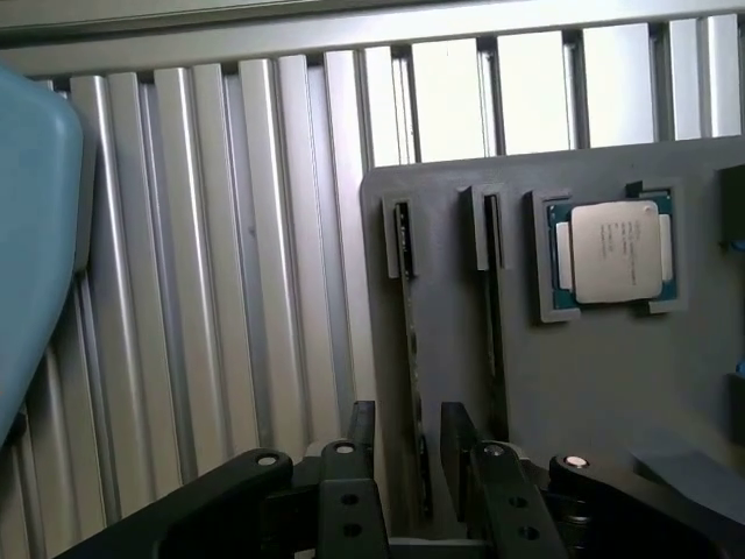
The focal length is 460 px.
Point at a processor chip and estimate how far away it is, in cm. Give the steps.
Position in the image: (617, 245)
Endpoints: (614, 202), (622, 300)
Size in the image = sqrt((622 - 614)^2 + (300 - 202)^2) = 98 px
Physical size ≈ 4.2 cm
Distance from the camera = focal length * physical size / size in the image = 460 * 4.2 / 98 = 19.7 cm
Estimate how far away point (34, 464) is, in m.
0.224
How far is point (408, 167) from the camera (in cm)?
20.7
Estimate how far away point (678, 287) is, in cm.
19.5
